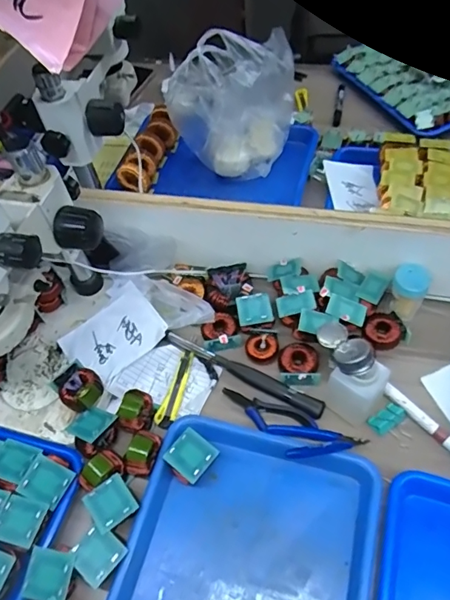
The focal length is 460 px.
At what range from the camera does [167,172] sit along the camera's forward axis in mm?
847

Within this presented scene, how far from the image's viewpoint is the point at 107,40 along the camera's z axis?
67.1 cm

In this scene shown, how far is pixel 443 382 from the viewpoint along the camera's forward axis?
0.591 m

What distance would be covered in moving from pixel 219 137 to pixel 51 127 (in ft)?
0.847

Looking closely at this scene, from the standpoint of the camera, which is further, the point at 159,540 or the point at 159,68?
the point at 159,68

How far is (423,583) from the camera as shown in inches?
18.17

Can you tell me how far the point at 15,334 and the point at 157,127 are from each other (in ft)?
1.658

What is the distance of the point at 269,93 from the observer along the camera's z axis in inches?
30.37

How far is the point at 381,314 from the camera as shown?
0.640 meters

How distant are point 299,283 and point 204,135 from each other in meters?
0.325

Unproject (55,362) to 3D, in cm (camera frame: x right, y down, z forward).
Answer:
(-23.1, 8.5, 63.2)

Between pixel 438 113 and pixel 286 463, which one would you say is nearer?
pixel 286 463

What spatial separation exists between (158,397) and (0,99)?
2.194 ft

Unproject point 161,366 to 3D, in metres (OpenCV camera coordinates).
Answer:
(-0.087, 0.091, 0.638)

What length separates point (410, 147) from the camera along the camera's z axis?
79.1 cm

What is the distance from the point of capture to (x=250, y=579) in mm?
486

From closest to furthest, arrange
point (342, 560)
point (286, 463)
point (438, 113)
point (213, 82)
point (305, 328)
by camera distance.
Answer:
point (342, 560), point (286, 463), point (305, 328), point (213, 82), point (438, 113)

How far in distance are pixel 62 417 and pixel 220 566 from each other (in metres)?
0.255

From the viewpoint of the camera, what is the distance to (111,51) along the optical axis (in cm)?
68.4

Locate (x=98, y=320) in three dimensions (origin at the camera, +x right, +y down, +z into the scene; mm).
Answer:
(-175, 29, 643)

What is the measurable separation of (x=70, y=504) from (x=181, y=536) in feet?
0.431

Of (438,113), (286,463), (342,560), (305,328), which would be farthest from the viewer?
(438,113)

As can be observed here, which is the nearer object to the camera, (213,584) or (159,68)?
(213,584)
